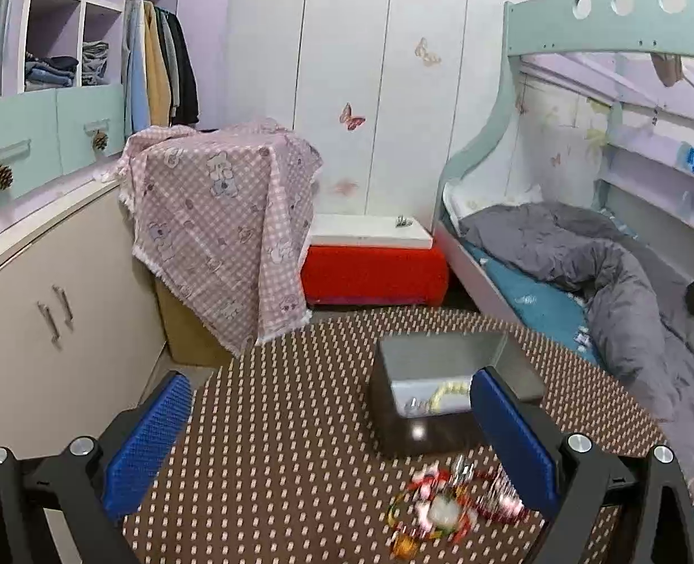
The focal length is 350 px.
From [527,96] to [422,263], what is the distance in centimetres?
111.3

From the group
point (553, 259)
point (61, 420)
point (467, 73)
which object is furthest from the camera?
point (467, 73)

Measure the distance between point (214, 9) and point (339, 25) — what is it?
0.589m

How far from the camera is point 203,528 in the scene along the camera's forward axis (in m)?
0.194

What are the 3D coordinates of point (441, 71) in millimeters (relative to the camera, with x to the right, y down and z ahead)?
(475, -1022, 1443)

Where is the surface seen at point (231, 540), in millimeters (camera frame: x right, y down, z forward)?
(-81, 188, 191)

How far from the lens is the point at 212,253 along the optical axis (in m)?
1.005

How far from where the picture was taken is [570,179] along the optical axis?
174.3cm

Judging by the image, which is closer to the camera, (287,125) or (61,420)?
(61,420)

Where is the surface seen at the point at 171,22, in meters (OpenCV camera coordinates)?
(-0.696, -1.051, 0.983)

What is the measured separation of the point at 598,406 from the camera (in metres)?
0.322

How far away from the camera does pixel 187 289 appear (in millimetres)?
1051

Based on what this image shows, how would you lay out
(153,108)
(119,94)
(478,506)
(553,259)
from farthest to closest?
(553,259), (153,108), (119,94), (478,506)

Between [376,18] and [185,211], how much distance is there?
4.090 feet

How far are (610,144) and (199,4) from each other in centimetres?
238.6

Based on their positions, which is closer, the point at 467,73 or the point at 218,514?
the point at 218,514

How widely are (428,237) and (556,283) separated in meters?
0.616

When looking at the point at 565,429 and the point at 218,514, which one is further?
the point at 565,429

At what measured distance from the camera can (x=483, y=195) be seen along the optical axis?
1.753 metres

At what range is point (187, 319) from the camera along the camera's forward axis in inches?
44.87

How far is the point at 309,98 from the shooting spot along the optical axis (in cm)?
146.8

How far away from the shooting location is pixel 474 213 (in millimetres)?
1534

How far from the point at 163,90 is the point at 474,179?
1526 millimetres
